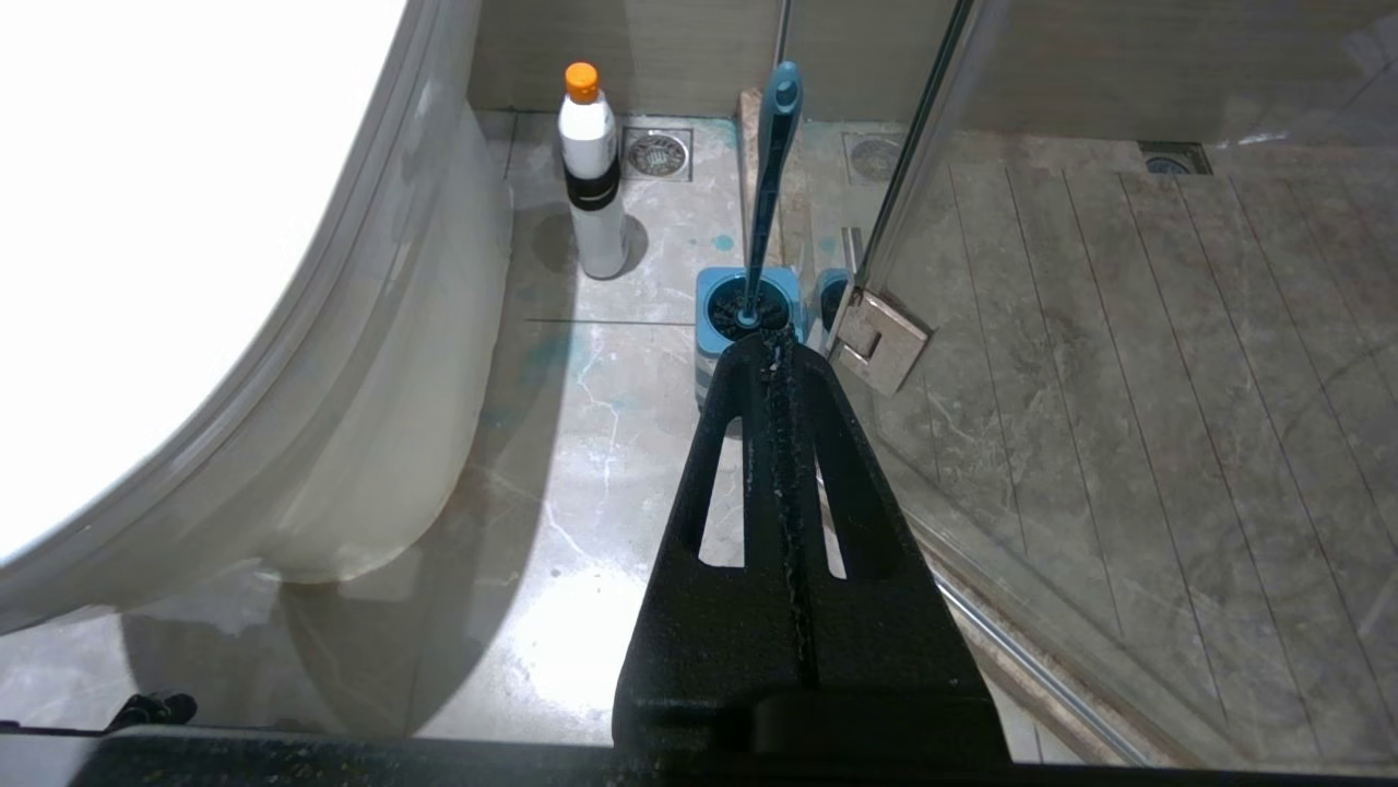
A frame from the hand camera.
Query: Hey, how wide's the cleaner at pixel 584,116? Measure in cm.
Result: In reality, the cleaner at pixel 584,116 is 6 cm wide.
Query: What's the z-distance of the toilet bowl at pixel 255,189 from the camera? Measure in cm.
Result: In camera coordinates, the toilet bowl at pixel 255,189 has a depth of 34 cm.
